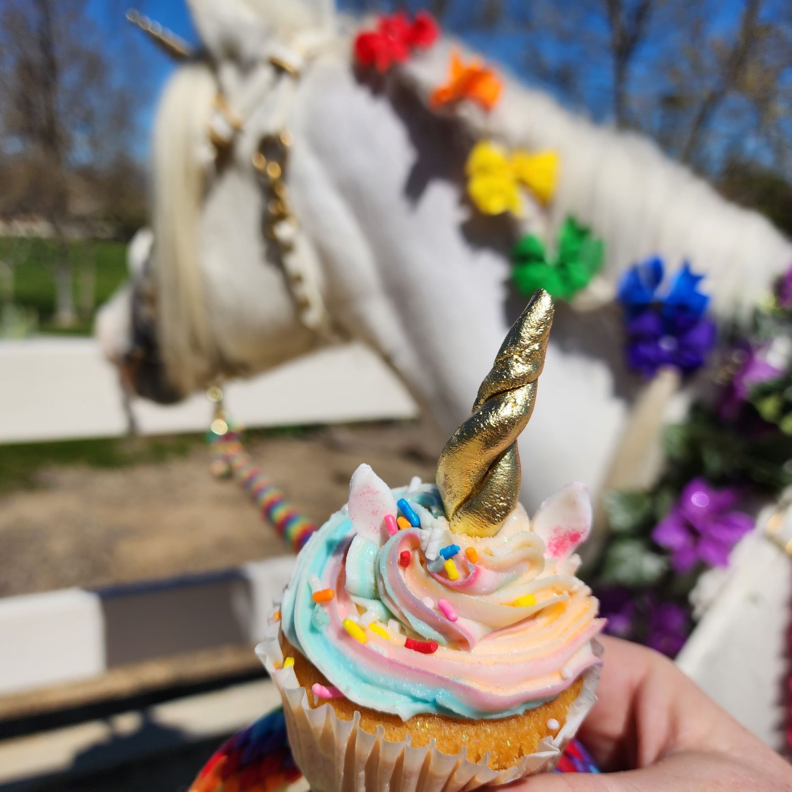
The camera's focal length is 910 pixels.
[INFO] camera depth of the rainbow beaded lead rope (cm): 153
[INFO] camera depth of the orange bow at column 469, row 84 (cm): 120
[INFO] camera depth of the spot at column 680, row 198 (cm): 121
[INFO] camera depth of the yellow bow at column 508, row 177 (cm): 120
